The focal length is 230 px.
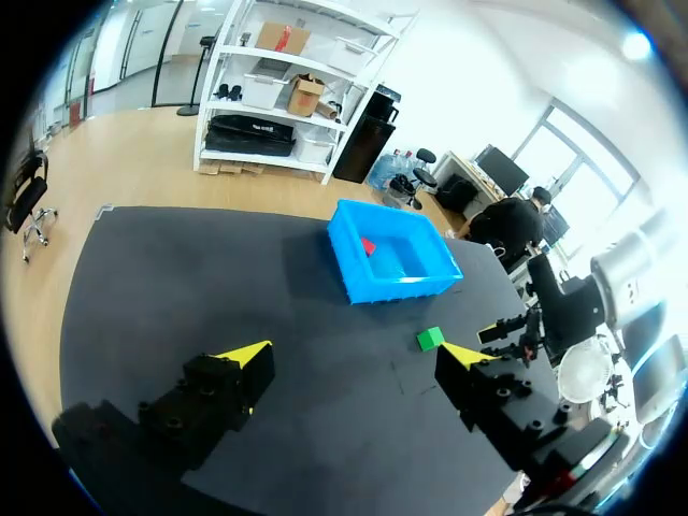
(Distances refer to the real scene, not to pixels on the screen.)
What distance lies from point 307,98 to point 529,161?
338.8 cm

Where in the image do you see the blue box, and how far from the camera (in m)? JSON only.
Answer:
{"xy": [389, 259], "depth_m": 0.443}

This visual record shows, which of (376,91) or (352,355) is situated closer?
(352,355)

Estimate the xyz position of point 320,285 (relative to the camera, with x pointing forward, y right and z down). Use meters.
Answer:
(0.337, -0.050, 0.034)

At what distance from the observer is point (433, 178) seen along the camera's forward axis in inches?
89.26

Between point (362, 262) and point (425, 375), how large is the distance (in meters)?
0.204

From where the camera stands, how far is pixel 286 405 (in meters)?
0.208

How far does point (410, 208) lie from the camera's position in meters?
2.361

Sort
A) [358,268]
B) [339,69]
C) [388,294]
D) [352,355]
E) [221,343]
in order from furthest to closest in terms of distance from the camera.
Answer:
1. [339,69]
2. [388,294]
3. [358,268]
4. [352,355]
5. [221,343]

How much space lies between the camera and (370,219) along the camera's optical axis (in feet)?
1.395

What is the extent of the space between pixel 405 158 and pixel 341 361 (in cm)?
234.7

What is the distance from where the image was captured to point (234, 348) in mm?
222

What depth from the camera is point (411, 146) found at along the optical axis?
222.8cm

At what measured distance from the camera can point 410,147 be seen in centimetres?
224.1

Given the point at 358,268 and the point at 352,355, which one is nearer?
the point at 352,355

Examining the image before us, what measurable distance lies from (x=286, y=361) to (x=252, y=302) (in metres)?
0.087

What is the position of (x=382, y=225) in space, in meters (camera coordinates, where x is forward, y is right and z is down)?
(0.451, 0.056, -0.076)

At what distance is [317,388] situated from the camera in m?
0.236
